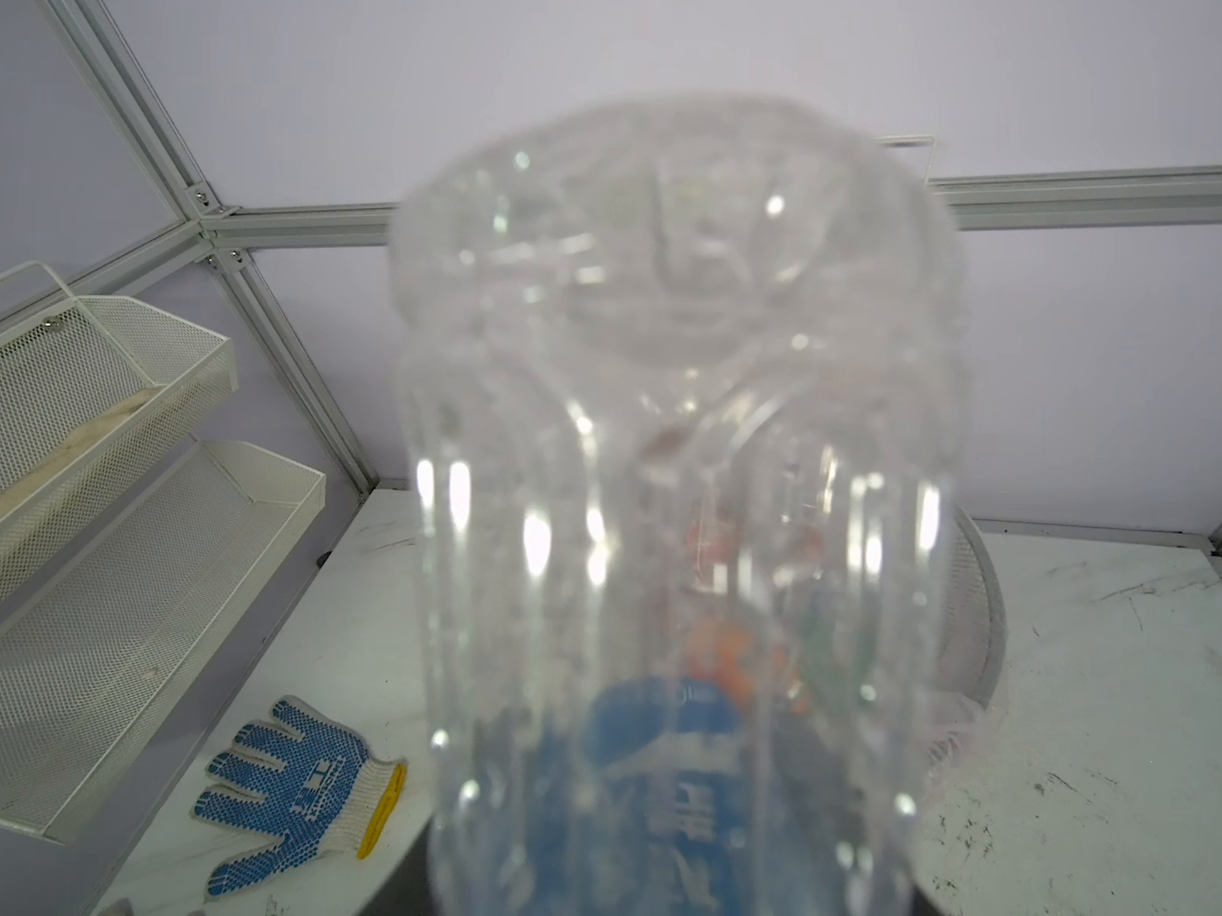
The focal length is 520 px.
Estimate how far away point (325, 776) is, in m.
0.539
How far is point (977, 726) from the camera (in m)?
0.252
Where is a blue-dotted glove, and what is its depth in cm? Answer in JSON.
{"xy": [305, 788], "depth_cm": 53.4}
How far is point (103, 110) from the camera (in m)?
0.510
